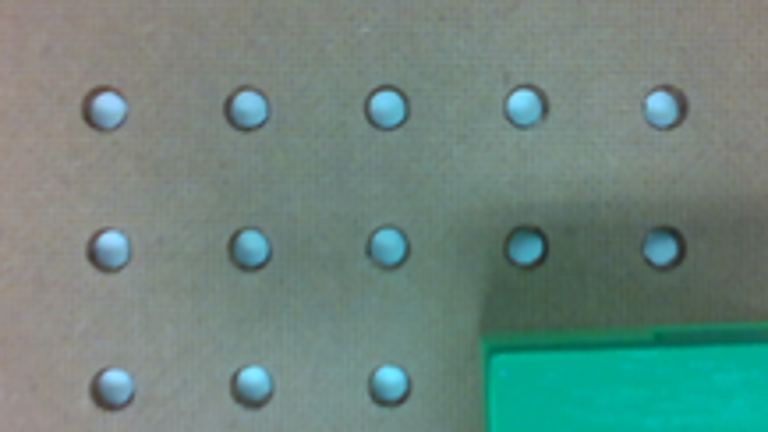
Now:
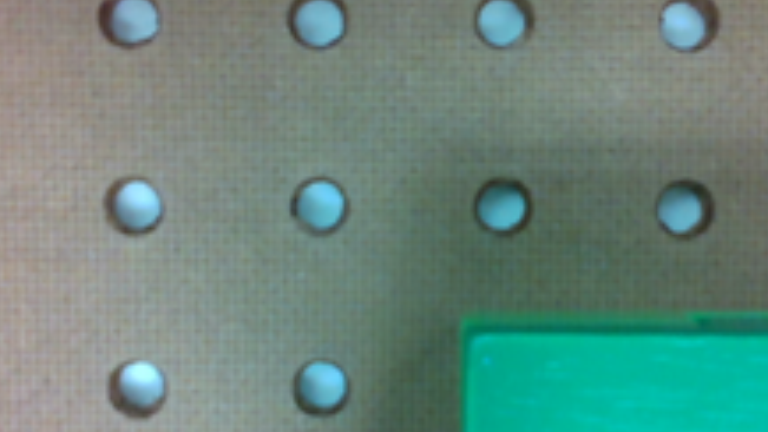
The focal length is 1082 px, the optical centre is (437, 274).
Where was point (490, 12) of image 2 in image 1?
[515, 101]
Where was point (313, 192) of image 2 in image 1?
[383, 238]
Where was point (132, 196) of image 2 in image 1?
[248, 241]
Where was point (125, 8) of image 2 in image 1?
[242, 101]
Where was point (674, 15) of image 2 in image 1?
[654, 103]
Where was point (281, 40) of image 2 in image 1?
[359, 124]
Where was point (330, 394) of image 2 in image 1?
[396, 390]
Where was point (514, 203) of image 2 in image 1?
[535, 245]
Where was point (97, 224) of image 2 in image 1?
[222, 263]
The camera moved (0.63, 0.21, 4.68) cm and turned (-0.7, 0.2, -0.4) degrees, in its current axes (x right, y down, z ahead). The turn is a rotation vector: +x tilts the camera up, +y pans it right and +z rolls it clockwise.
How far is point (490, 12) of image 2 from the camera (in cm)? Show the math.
Match in image 1: (515, 101)
Lens distortion: small
Without the rotation = (515, 101) rotated by (0.7, -0.2, 0.4) degrees = (513, 88)
Parallax in y = 88 - 12 = 76 px
Pixels from centre = 88 - 274 = -186 px
Depth = (focal length × move down - pixels from centre × move ahead) / parallax = (1082 × 0.21 - (-186) × 4.68) / 76 = (227.22 - (-870.48)) / 76 = 1097.7 / 76 = 14.4 cm
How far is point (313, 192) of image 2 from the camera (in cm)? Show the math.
Match in image 1: (383, 238)
Lens distortion: small
Without the rotation = (383, 238) rotated by (0.7, -0.2, 0.4) degrees = (379, 224)
Parallax in x = 379 - 313 = 66 px
Pixels from centre = 379 - 437 = -58 px
Depth = (focal length × move right - pixels from centre × move ahead) / parallax = (1082 × 0.63 - (-58) × 4.68) / 66 = (681.66 - (-271.44)) / 66 = 953.1 / 66 = 14.4 cm
